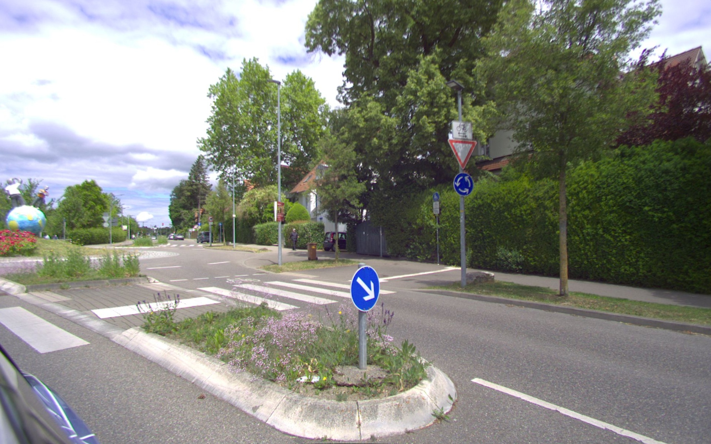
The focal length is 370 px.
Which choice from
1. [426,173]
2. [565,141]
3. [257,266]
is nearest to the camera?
[565,141]

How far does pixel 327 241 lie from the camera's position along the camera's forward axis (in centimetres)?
2803

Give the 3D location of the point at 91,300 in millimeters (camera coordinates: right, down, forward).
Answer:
(-5539, 1652, 7910)

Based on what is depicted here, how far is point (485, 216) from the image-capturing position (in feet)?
47.1

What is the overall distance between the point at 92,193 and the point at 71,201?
6.64 meters

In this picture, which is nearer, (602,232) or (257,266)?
(602,232)

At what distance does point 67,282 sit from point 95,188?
173ft

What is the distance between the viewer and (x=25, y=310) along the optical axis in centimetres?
697

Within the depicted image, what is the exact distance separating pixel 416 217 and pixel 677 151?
9905mm

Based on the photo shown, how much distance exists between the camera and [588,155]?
7776mm

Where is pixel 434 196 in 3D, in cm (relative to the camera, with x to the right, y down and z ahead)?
(385, -108, 1685)

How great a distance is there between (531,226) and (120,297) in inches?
483

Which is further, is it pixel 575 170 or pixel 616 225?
pixel 616 225

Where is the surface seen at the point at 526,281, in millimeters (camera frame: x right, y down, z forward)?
(5459, 1819, 11455)

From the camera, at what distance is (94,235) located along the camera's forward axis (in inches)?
1936

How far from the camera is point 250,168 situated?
44996 millimetres

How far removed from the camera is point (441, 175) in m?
19.7

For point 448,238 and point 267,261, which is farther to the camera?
point 267,261

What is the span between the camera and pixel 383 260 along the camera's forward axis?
19483mm

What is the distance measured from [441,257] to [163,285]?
1138 centimetres

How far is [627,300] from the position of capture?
7939mm

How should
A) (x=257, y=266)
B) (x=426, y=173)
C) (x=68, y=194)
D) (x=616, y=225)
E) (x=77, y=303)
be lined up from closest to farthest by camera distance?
(x=77, y=303)
(x=616, y=225)
(x=257, y=266)
(x=426, y=173)
(x=68, y=194)

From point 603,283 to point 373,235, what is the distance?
41.6ft
